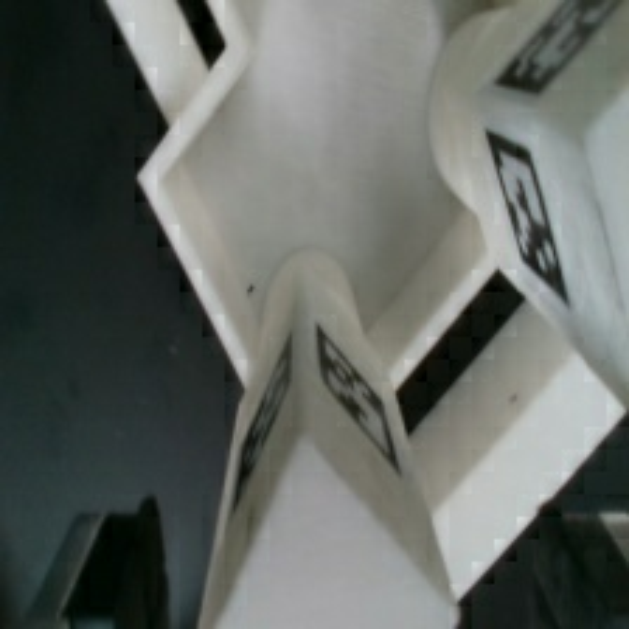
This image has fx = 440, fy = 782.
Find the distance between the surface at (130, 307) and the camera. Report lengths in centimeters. About 15.1 cm.
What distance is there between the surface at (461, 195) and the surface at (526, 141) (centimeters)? About 5.4 cm.
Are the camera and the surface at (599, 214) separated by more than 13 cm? No.
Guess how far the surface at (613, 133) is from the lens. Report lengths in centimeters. About 6.1 cm.
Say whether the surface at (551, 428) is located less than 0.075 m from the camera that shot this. No.
